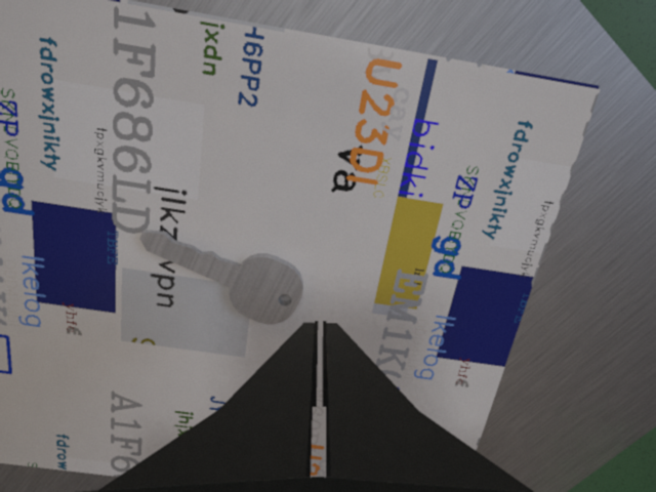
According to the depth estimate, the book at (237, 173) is 5.0 in from the camera.
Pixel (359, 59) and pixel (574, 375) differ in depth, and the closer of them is pixel (359, 59).
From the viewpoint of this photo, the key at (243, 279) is 5.2 in away.
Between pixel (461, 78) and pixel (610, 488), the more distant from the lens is pixel (610, 488).
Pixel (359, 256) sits 5.3 in from the camera.
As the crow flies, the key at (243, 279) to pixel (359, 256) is 1.4 in.
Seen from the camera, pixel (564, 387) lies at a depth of 7.3 in.
